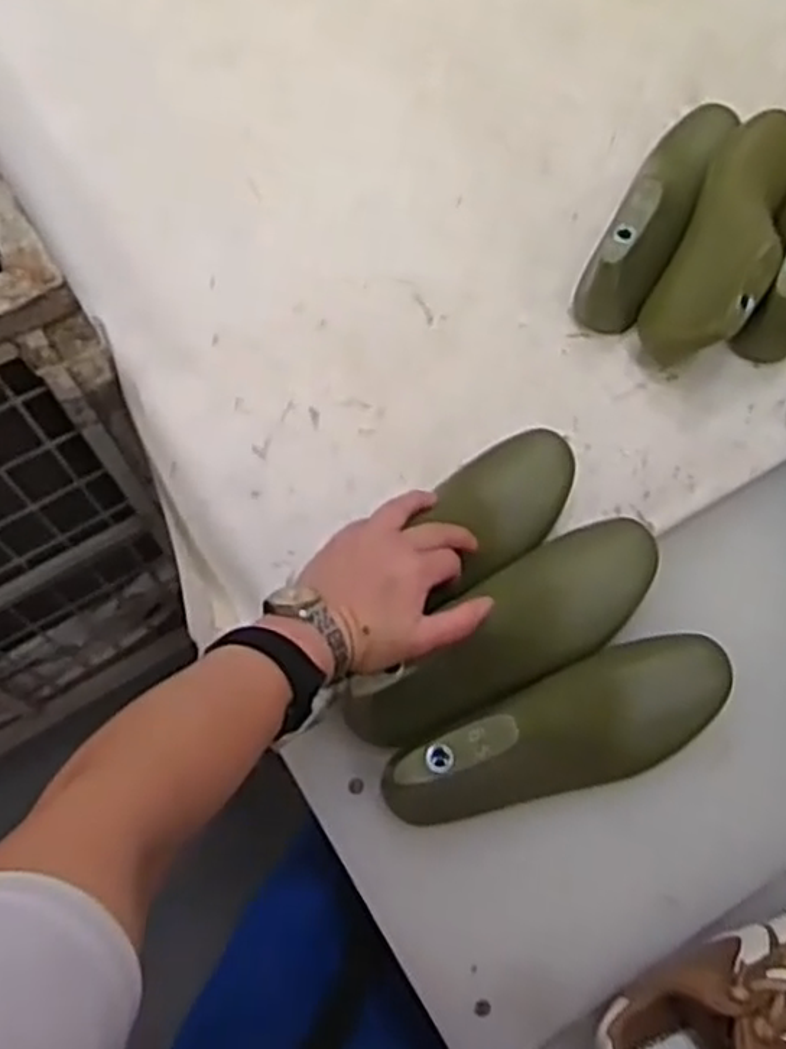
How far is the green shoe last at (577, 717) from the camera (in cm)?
61.7
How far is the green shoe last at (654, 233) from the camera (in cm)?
79.1
